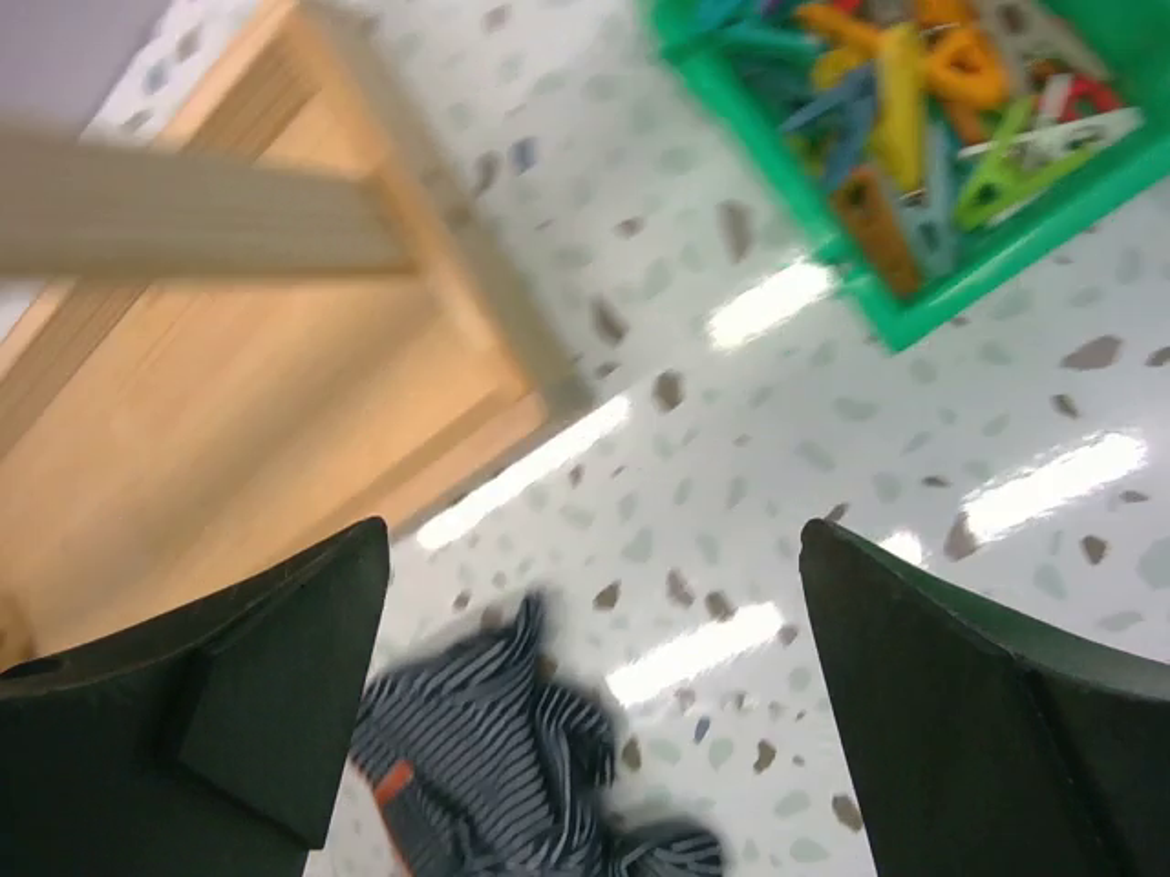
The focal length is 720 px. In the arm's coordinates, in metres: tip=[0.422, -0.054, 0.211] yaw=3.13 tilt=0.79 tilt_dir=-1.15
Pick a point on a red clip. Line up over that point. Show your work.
Red clip: pixel (1086, 90)
Going straight down, the gripper lands at: (765, 419)
Error right in the image: about 0.109 m
Error up in the image: about 0.123 m
Image right, in the arm's axes = (cos(yaw), sin(yaw)) = (cos(3.13), sin(3.13)) = (-1.000, 0.012)
Image up, in the arm's axes = (-sin(yaw), cos(yaw)) = (-0.012, -1.000)
Move = error right * image right + error up * image up = 0.109 * (-1.000, 0.012) + 0.123 * (-0.012, -1.000) = (-0.110, -0.122) m
Target = tip + move = (0.422, -0.054) + (-0.110, -0.122) = (0.312, -0.176) m
Distance to move = sqrt((-0.110)^2 + (-0.122)^2) = 0.164 m
Lined up before the move (within 0.02 m)? 0.164 >= 0.02, so no
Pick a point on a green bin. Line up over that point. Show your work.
Green bin: pixel (1127, 31)
Going straight down, the gripper lands at: (765, 419)
Error right in the image: about 0.115 m
Error up in the image: about 0.135 m
Image right, in the arm's axes = (cos(yaw), sin(yaw)) = (cos(3.13), sin(3.13)) = (-1.000, 0.012)
Image up, in the arm's axes = (-sin(yaw), cos(yaw)) = (-0.012, -1.000)
Move = error right * image right + error up * image up = 0.115 * (-1.000, 0.012) + 0.135 * (-0.012, -1.000) = (-0.117, -0.134) m
Target = tip + move = (0.422, -0.054) + (-0.117, -0.134) = (0.305, -0.188) m
Distance to move = sqrt((-0.117)^2 + (-0.134)^2) = 0.178 m
Lined up before the move (within 0.02 m)? 0.178 >= 0.02, so no
